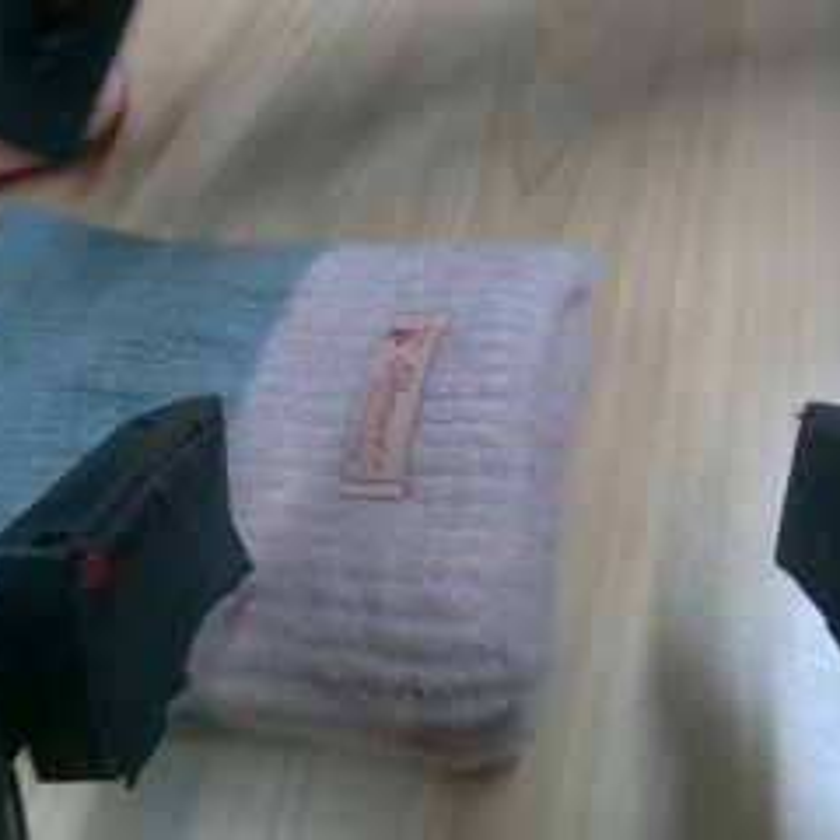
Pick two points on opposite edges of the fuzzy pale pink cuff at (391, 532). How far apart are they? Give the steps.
True size ≈ 9.9 cm
Endpoints: (358, 746), (437, 249)
Apparent size = √((437 - 358)² + (746 - 249)²) = 503 px
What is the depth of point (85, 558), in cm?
6.6
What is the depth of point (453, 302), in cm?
15.1
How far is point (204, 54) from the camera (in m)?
0.253
